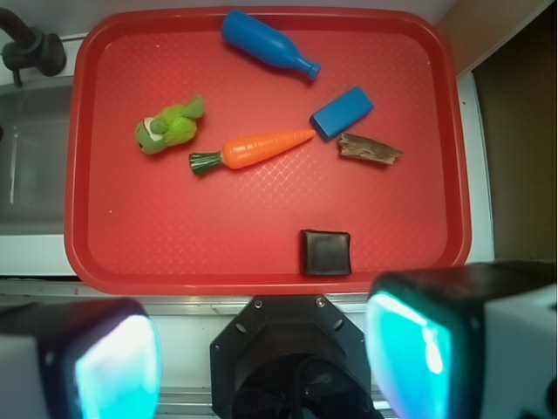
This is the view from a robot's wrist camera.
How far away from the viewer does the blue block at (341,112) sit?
Approximately 11.4 inches

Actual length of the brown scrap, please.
Approximately 2.5 inches

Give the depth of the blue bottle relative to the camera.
Approximately 11.1 inches

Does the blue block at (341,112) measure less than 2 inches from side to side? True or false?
True

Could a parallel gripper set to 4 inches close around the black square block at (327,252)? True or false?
True

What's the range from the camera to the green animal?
Approximately 10.3 inches

